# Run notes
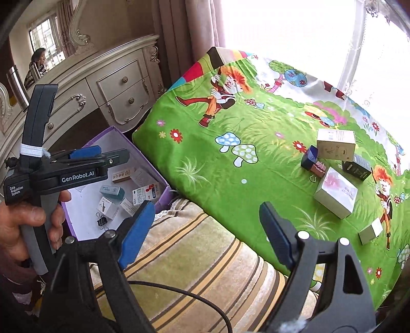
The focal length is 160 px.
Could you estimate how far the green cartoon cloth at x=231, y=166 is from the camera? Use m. 0.300 m
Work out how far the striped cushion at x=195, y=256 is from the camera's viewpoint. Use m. 0.157 m
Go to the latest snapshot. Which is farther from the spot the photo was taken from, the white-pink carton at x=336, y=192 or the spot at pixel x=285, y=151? the spot at pixel x=285, y=151
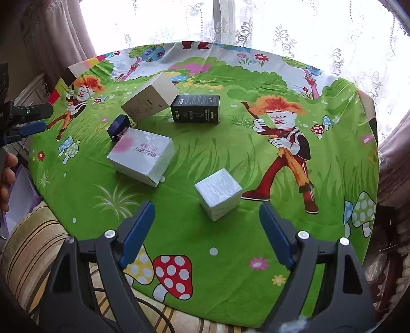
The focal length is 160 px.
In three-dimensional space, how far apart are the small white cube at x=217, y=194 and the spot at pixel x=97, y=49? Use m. 0.870 m
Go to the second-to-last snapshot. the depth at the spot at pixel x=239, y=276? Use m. 0.142 m
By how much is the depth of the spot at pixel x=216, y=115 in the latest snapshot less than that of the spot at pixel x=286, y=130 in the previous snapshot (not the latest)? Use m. 0.102 m
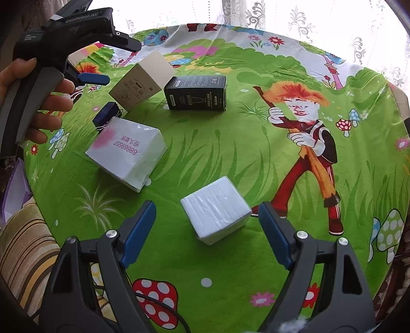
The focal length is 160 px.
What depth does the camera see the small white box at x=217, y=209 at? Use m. 0.103 m
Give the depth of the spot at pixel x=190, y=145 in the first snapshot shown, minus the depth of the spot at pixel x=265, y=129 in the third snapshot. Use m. 0.146 m
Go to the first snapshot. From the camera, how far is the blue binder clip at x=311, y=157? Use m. 0.271 m
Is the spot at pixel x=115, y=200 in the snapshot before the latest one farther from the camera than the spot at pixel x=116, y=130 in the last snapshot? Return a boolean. true
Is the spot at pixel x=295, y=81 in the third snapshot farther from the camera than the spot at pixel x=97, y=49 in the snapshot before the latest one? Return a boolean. false
